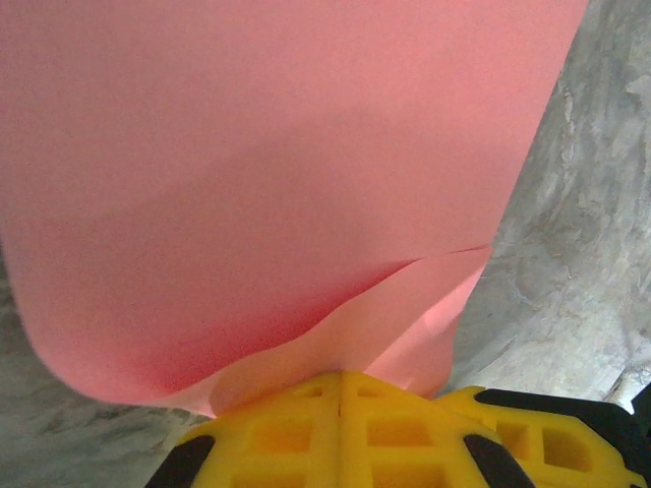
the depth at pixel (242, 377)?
Roughly 72 mm from the viewpoint.
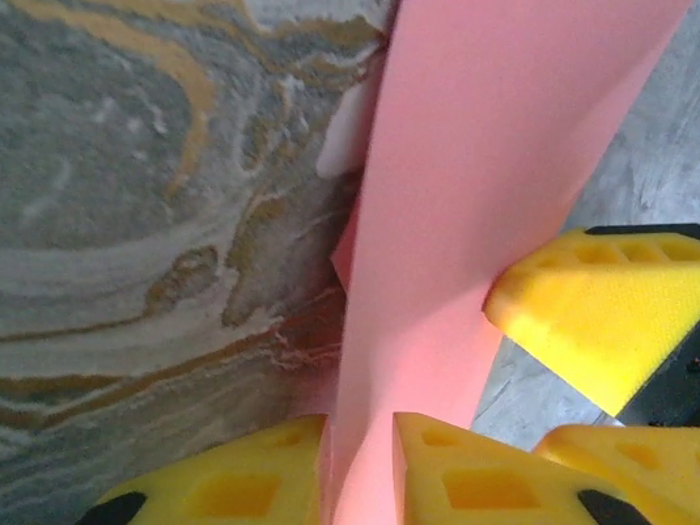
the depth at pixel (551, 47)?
Roughly 98 mm from the viewpoint.
